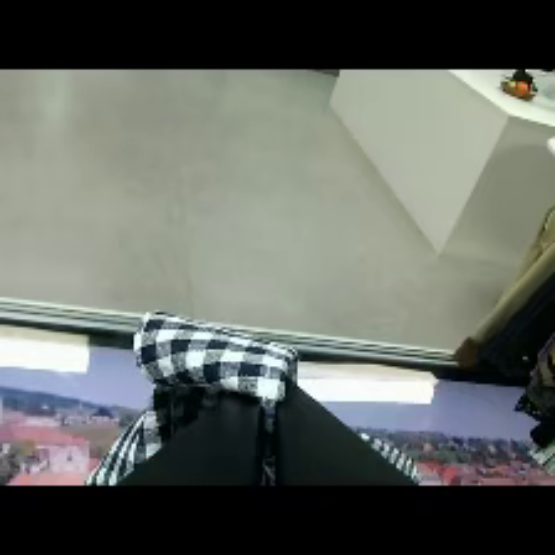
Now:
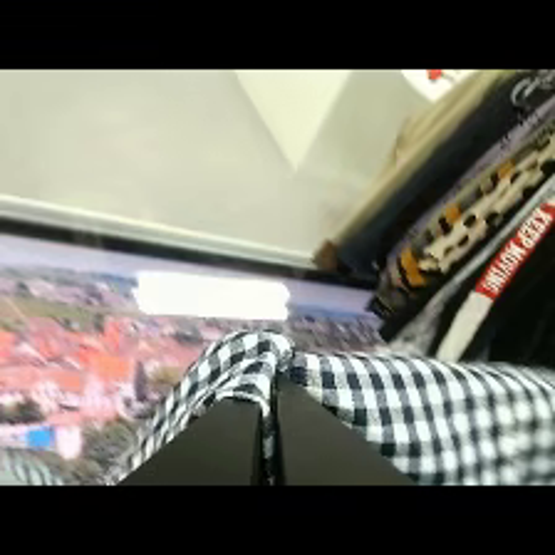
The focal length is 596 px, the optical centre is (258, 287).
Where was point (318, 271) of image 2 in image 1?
[461, 369]
